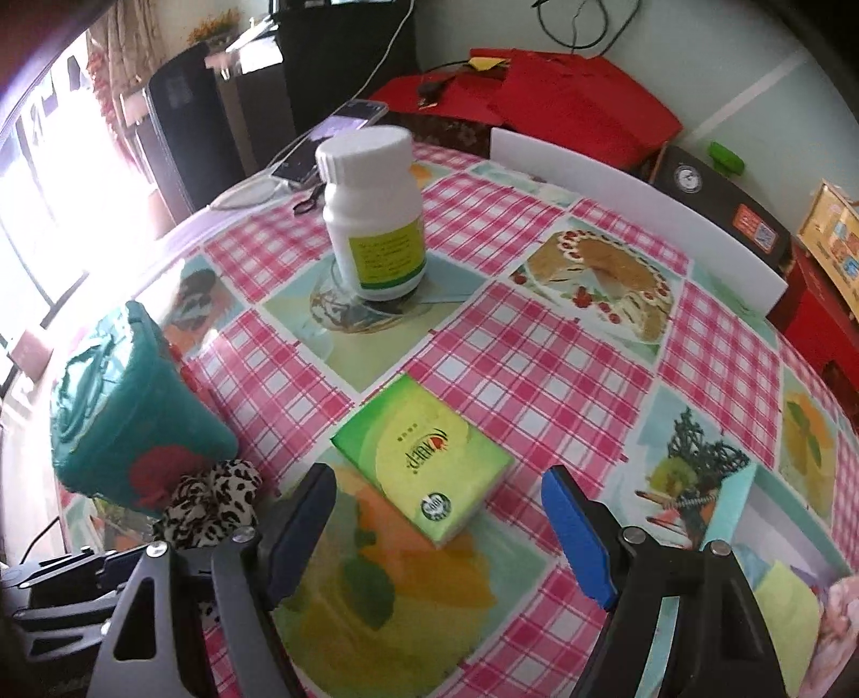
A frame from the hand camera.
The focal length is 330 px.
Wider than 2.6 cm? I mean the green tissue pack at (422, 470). yes
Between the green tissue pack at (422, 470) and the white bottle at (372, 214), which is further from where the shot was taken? The white bottle, it's more distant.
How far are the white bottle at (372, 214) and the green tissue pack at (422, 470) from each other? Somewhere around 12.7 cm.
